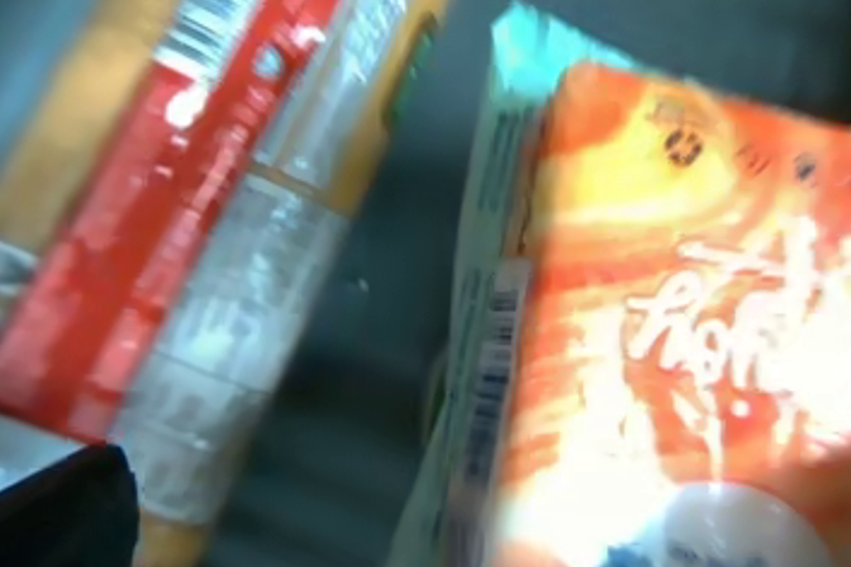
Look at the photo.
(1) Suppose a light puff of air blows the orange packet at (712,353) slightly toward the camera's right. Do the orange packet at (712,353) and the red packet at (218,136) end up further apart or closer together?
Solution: Further apart.
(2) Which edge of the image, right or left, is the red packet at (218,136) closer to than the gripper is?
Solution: Left.
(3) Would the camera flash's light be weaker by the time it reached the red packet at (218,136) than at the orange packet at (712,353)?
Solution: Yes.
